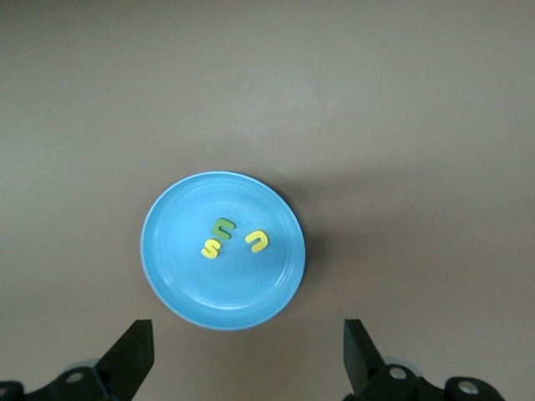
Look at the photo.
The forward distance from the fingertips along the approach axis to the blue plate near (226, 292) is 23.9 centimetres.
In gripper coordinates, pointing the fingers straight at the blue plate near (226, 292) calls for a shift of 4.6 centimetres to the left and 7.1 centimetres down.
